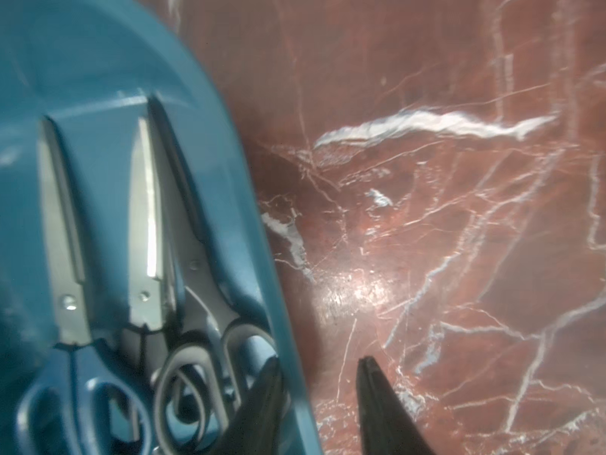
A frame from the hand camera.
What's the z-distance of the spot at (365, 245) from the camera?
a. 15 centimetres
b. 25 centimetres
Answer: a
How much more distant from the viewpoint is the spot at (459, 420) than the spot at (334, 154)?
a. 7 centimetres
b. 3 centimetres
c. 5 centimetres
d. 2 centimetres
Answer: c
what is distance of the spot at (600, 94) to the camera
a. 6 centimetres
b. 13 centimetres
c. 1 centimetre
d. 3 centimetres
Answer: b
